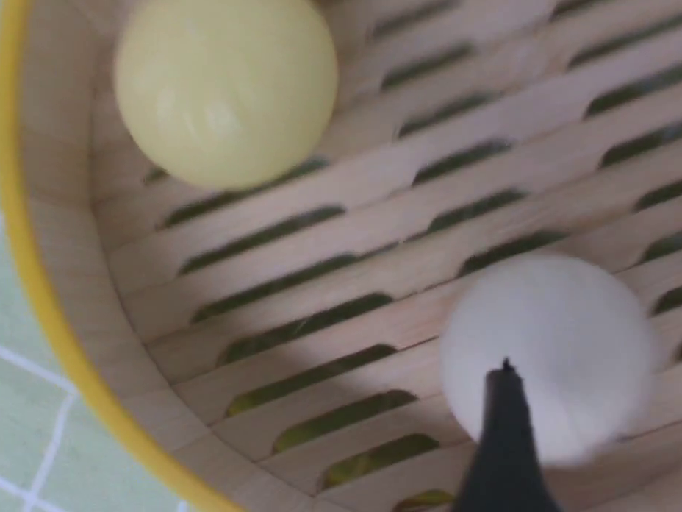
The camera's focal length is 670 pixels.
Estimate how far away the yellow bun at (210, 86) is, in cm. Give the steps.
Actual span ≈ 5.7 cm
Edges: (113, 86), (338, 86)
Span in pixels = 338 − 113 = 225 px
Distance from the camera = focal length × actual span ÷ span in pixels = 670 × 5.7 ÷ 225 = 17.0 cm
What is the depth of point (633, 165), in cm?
19.6
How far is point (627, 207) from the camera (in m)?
0.195
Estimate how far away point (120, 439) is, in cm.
16.4
